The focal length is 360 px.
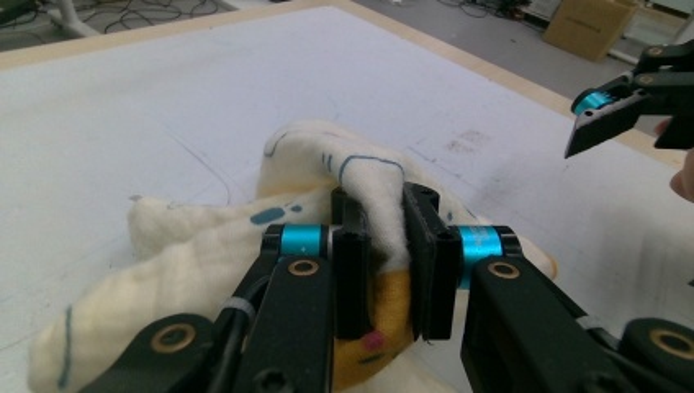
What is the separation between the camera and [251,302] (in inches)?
2.60

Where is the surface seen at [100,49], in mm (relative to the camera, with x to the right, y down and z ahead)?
(-222, -132, 318)

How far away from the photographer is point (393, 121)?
1.051ft

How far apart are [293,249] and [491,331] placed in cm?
4.4

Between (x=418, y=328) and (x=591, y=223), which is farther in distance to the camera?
(x=591, y=223)

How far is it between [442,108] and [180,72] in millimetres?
246

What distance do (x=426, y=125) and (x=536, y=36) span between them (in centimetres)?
307.0

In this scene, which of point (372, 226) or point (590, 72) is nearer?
point (372, 226)

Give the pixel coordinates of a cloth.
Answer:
(247,238)

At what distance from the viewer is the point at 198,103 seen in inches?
11.23

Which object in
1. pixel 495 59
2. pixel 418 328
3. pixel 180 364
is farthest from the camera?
pixel 495 59

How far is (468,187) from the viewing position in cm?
27.4

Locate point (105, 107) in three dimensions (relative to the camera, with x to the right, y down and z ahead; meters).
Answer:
(-0.178, -0.065, 0.260)

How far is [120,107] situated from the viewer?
263mm

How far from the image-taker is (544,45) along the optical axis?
264.9 cm

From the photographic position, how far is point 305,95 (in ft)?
1.068

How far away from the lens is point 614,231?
26.3 cm

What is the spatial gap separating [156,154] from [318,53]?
0.226m
